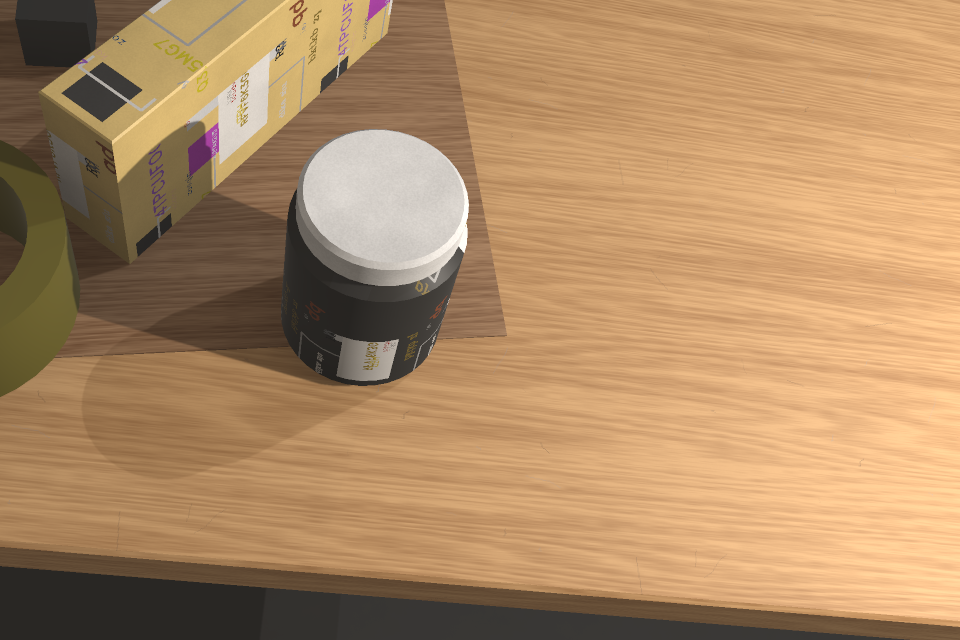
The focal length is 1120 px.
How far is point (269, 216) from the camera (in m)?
0.517
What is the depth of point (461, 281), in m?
0.520
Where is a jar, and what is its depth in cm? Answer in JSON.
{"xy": [371, 255], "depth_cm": 40.2}
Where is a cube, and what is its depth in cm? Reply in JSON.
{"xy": [56, 31], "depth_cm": 51.7}
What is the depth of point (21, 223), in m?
0.467
